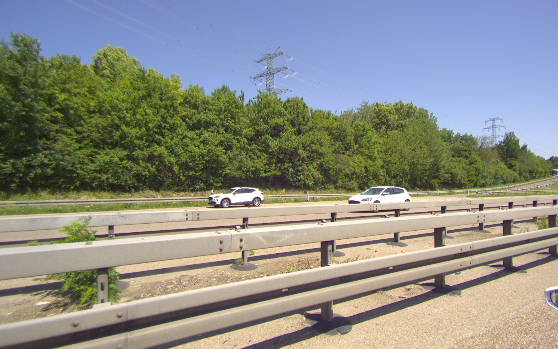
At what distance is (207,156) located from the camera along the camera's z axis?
1107 inches

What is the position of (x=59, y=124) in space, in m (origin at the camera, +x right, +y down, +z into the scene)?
(-17.94, -4.08, 23.20)

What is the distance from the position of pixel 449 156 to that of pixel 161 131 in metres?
61.0

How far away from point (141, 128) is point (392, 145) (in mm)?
42929

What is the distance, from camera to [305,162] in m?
41.1

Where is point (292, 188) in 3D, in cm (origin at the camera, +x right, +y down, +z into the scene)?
(140, 139, 3552)

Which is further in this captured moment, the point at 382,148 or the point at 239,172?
the point at 382,148

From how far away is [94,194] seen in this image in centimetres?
2258

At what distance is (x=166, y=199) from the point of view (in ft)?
72.0

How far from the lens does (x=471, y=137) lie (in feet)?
254

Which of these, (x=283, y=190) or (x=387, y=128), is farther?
(x=387, y=128)

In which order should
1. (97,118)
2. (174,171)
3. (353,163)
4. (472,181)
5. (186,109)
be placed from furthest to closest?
(472,181) > (353,163) > (186,109) > (174,171) > (97,118)

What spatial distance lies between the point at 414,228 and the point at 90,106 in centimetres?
2836

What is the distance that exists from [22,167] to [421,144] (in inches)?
2223

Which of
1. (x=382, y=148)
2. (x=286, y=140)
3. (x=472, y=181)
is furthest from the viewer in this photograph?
(x=472, y=181)

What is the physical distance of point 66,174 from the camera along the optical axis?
72.7 ft

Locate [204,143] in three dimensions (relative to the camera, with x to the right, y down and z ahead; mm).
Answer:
(-7467, -3147, 27996)

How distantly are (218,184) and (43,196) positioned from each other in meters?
14.1

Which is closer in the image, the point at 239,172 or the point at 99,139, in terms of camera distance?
the point at 99,139

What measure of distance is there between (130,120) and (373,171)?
3496 cm

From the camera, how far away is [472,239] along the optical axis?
742 centimetres

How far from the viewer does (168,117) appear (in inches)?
1071

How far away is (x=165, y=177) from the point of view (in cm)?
2638
